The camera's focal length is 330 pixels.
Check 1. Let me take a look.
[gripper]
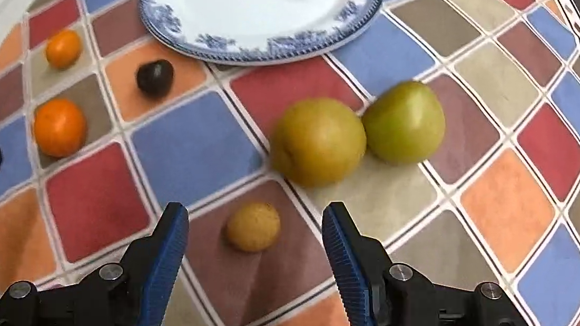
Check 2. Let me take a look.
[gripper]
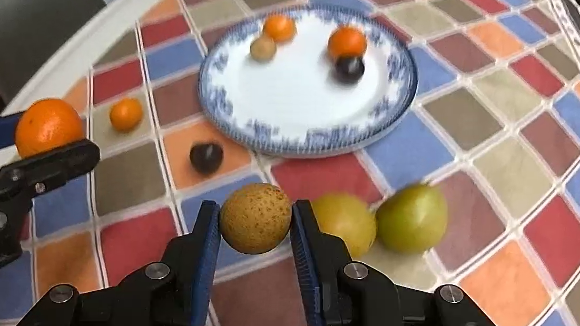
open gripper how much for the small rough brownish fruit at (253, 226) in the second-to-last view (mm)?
30

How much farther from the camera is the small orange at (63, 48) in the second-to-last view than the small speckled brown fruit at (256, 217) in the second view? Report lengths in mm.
128

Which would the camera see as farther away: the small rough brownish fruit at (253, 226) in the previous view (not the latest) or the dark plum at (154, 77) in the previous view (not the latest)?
dark plum

